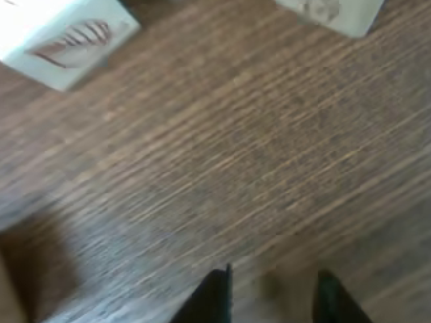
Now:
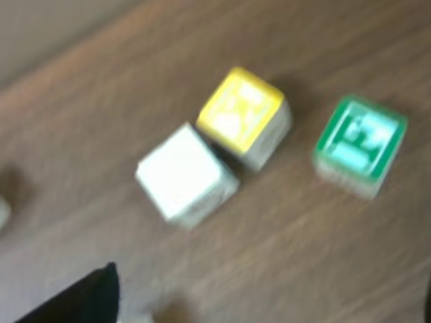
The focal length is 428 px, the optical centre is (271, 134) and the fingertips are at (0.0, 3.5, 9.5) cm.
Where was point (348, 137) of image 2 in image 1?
out of view
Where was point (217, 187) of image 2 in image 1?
[94, 6]
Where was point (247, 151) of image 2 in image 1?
out of view
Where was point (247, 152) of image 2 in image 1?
out of view
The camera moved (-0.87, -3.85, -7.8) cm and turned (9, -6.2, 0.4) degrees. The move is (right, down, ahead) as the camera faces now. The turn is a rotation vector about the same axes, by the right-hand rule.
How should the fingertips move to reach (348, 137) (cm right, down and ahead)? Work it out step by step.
Match in image 1: out of view, so can't triangulate
Depth by eye ≈ 18.0 cm
Right of the camera = (x − centre x) × depth ÷ focal length = (348 − 271) × 18.0 ÷ 428 = 3.2 cm
Down from the camera = (y − centre y) × depth ÷ focal length = (137 − 134) × 18.0 ÷ 428 = 0.1 cm
From the fingertips = (right, down, depth) − fingertips = (3.2, 0.1, 18.0) − (0.0, 3.5, 9.5) = (3.2, -3.4, 8.5) cm
Between the fingers? no
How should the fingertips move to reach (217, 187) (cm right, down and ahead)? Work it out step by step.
Match in image 1: (94, 6)
Lens distortion: small
With the camera's turn undone = (94, 6) rotated by (-9, 6.2, -0.4) degrees = (150, 81)
Parallax in y = 81 − 187 = -106 px
Pixels from centre = 81 − 134 = -53 px
Depth = (focal length × move down − pixels from centre × move ahead) ÷ parallax = (428 × (-3.85) − (-53) × (-7.8)) ÷ (-106) = (-1647.8 − 413.4) ÷ (-106) = -2061.2 ÷ (-106) = 19.4 cm
Right of the camera = (x − centre x) × depth ÷ focal length = (217 − 271) × 19.4 ÷ 428 = -2.4 cm
Down from the camera = (y − centre y) × depth ÷ focal length = (187 − 134) × 19.4 ÷ 428 = 2.4 cm
From the fingertips = (right, down, depth) − fingertips = (-2.4, 2.4, 19.4) − (0.0, 3.5, 9.5) = (-2.4, -1.1, 9.9) cm
Between the fingers? no
